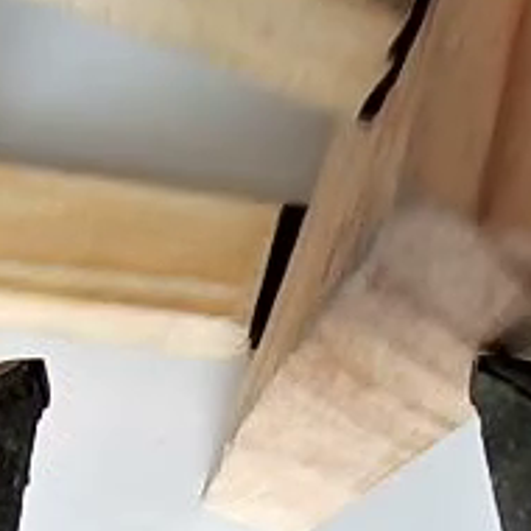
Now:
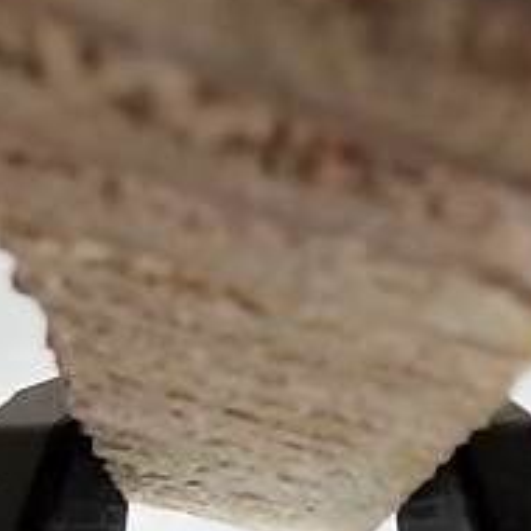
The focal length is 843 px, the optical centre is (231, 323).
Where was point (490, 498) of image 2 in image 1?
on the gripper
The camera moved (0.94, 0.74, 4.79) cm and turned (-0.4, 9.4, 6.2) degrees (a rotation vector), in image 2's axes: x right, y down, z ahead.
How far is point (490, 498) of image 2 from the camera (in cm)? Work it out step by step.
In image 1: it moves with the camera, so can't triangulate
Depth by eye ≈ 6.6 cm
